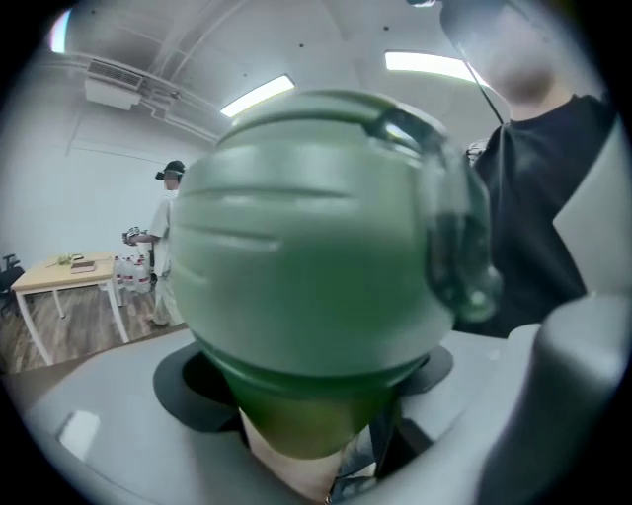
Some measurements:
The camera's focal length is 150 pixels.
[request] Are the camera and the spot at pixel (191,148) separated by more than 0.9 m? (yes/no)
[reply] Yes.
